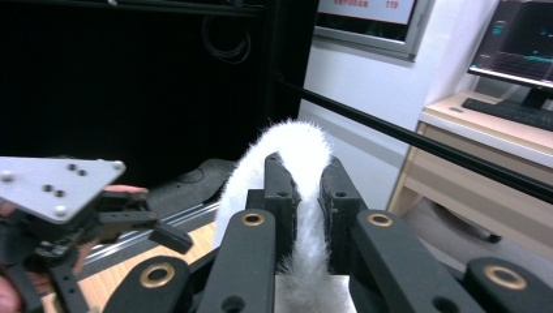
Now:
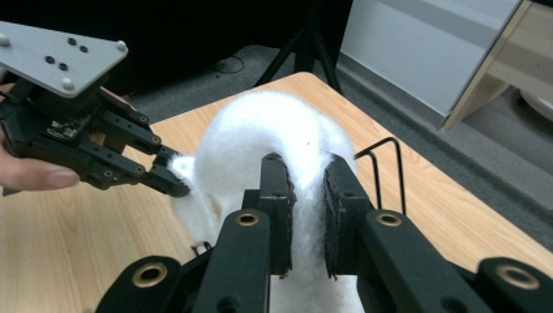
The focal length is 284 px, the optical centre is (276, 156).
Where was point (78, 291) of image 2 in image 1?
out of view
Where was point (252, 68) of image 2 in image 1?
[211, 178]
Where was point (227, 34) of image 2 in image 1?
[189, 151]
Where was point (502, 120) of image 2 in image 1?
[427, 221]
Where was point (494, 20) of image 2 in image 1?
[400, 148]
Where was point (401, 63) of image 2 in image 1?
hidden
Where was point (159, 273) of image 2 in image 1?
on the gripper
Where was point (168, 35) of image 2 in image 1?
[135, 154]
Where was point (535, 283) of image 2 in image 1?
on the gripper
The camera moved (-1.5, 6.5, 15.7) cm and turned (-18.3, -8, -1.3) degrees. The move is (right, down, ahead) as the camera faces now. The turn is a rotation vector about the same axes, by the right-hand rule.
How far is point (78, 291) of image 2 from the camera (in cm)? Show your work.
Match in image 1: out of view, so can't triangulate
Depth by eye ≈ 29.5 cm
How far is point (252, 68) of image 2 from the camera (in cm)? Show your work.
Match in image 1: (211, 178)
Lens distortion: small
Without the rotation = (211, 178) rotated by (18.3, 8, 1.3) degrees = (251, 85)
Parallax in y = 85 - 68 = 17 px
Pixels from centre = 85 - 156 = -71 px
Depth = (focal length × move down - pixels from centre × move ahead) / parallax = (284 × 6.5 - (-71) × 15.7) / 17 = (1846 - (-1114.7)) / 17 = 2960.7 / 17 = 174.2 cm
